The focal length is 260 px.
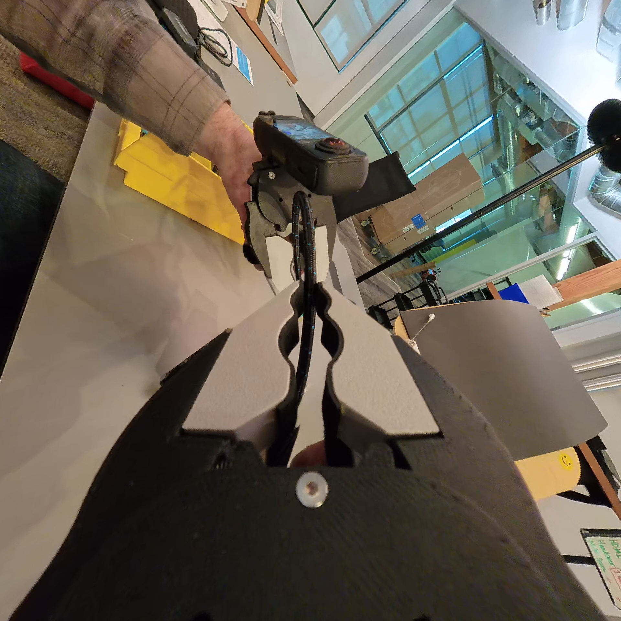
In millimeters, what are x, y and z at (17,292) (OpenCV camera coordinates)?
(-308, -19, 273)

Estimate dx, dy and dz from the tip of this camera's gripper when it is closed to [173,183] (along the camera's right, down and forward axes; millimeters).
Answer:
(-189, -160, 206)

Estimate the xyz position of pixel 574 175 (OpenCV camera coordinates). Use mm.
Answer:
(3063, -1561, 3018)

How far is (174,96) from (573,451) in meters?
0.74

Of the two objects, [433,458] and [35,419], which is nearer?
[433,458]

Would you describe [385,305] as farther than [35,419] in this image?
Yes

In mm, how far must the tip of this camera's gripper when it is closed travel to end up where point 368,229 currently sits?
4583

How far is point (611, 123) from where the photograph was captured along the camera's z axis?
136.3cm

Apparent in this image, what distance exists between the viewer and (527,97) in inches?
143.77

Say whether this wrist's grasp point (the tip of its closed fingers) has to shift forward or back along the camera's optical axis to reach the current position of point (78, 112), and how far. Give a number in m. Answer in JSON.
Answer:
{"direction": "forward", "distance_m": 0.972}

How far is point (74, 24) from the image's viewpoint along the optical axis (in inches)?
7.63

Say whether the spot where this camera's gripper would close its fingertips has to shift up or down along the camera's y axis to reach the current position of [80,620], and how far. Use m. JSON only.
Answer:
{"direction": "down", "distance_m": 0.057}

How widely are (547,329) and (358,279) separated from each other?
1.60 meters

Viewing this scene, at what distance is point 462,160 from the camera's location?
3.49 meters

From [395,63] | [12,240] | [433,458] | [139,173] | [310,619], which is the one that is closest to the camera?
[310,619]

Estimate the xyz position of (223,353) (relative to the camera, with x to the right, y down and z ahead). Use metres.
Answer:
(-0.029, 0.014, 0.086)

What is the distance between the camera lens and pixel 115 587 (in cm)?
3.8

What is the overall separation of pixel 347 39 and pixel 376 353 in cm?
577.5

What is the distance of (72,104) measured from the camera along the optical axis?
112.0cm

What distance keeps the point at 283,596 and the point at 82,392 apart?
28.0cm

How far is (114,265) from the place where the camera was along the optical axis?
300mm

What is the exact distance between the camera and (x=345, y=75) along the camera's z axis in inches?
172.22

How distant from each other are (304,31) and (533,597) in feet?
18.19

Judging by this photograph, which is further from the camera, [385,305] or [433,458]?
[385,305]

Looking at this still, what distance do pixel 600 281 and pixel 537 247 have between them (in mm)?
2556

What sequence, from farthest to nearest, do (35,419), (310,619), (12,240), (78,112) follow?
(78,112) > (12,240) > (35,419) > (310,619)

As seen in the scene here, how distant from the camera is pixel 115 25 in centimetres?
19.9
